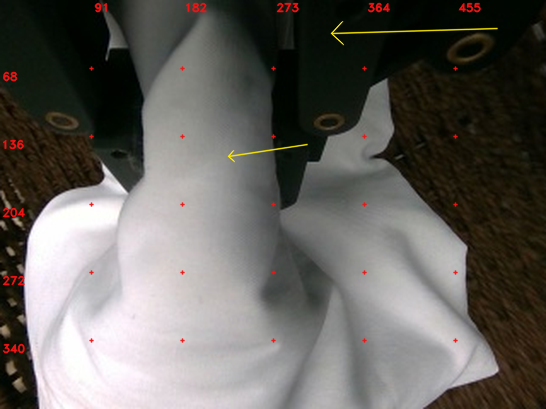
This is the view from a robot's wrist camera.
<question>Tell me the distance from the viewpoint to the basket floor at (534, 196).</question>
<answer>Around 198 millimetres</answer>
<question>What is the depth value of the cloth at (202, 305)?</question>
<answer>Around 69 millimetres</answer>
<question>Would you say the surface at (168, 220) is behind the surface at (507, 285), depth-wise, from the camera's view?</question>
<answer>No</answer>
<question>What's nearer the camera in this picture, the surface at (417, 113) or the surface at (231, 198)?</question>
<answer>The surface at (231, 198)</answer>
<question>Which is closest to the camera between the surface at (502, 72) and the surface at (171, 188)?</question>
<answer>The surface at (171, 188)</answer>
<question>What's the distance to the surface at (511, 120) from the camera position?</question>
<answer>Around 195 millimetres</answer>
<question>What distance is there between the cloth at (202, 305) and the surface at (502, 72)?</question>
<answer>Around 197 millimetres</answer>
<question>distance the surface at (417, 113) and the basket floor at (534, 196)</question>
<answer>Around 74 millimetres</answer>
